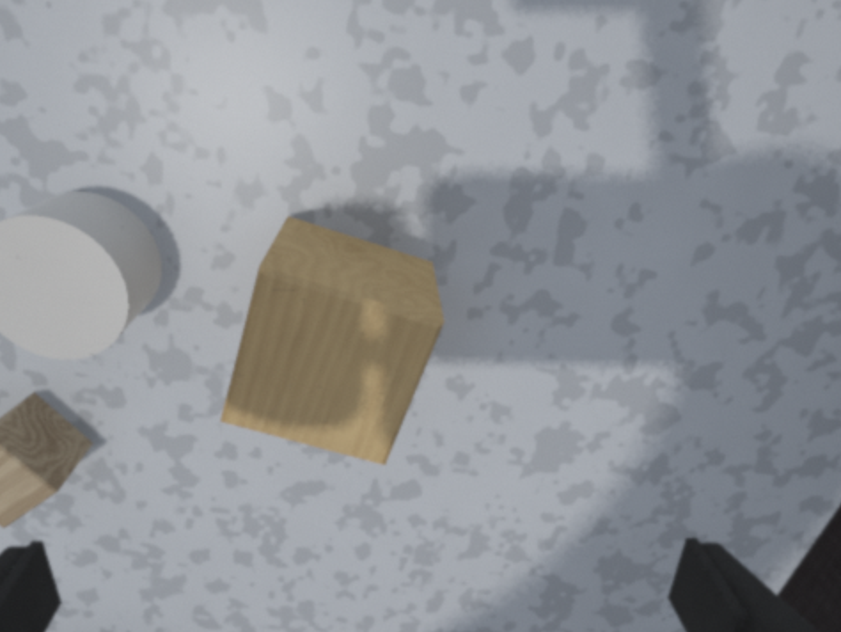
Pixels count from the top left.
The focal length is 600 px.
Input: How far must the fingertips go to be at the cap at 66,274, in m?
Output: 0.118
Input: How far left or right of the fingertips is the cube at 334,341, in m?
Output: left 0.009
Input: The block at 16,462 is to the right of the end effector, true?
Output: no
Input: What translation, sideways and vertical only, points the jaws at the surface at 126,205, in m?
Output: left 0.074; up 0.035
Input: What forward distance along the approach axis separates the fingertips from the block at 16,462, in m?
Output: 0.083
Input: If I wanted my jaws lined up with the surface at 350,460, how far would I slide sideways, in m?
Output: left 0.008
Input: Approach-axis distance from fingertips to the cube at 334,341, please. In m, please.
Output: 0.060
